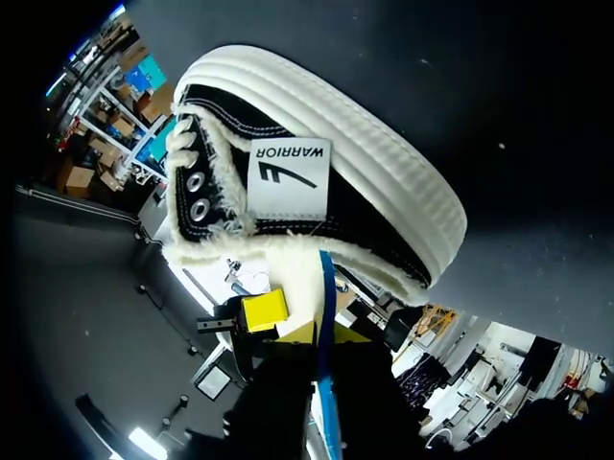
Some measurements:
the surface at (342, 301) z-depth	181.2 cm
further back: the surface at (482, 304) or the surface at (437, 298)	the surface at (437, 298)
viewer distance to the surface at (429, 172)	7.8 cm
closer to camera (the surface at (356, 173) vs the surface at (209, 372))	the surface at (356, 173)
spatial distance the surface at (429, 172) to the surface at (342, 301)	183.1 cm
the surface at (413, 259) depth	8.6 cm
